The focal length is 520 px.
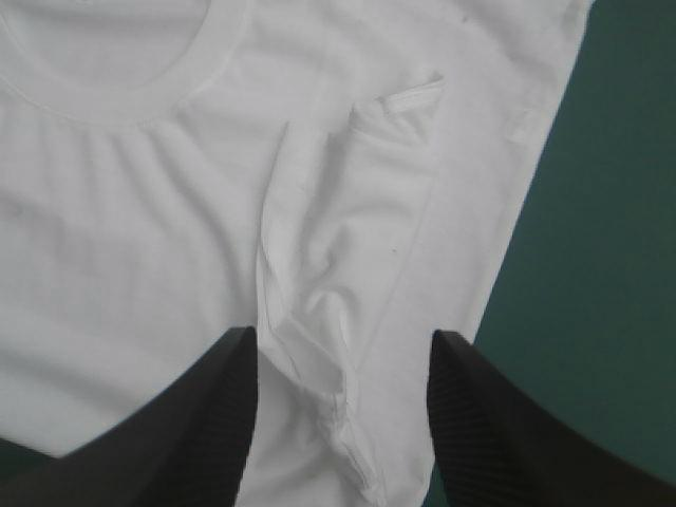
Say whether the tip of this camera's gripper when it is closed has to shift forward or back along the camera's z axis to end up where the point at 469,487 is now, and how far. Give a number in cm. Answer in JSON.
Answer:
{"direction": "back", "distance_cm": 3.1}

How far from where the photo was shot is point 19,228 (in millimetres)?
301

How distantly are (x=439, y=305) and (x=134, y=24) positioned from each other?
0.233m

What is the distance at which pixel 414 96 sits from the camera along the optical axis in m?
0.299

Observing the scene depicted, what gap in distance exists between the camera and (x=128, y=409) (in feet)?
0.973

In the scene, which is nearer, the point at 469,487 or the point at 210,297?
the point at 469,487

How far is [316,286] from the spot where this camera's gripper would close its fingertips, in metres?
0.179

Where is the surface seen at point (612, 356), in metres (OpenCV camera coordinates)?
(0.157, 0.072, 0.300)

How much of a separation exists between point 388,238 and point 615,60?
0.163 meters

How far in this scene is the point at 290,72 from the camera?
0.985 ft

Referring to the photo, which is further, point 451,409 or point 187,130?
point 187,130

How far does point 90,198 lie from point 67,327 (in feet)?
0.251

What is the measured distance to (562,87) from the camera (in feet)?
0.983

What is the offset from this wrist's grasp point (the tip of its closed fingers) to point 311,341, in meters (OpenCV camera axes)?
(-0.016, 0.033, 0.181)

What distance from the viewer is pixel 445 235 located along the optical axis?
0.301m

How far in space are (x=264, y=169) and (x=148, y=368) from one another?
0.133 m

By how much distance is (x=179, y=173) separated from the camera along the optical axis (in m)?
0.290

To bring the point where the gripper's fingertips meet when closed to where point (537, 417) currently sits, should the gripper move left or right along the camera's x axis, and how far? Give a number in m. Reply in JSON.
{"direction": "right", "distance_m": 0.030}

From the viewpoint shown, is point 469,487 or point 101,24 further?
point 101,24

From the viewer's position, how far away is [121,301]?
299 millimetres

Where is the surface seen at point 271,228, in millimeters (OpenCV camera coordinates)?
(-35, 0, 284)

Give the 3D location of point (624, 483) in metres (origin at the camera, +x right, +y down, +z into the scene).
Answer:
(0.035, 0.031, 0.065)

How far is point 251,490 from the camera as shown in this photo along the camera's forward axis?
0.994ft

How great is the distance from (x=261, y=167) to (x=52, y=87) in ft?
0.407

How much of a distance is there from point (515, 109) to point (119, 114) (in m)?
0.223
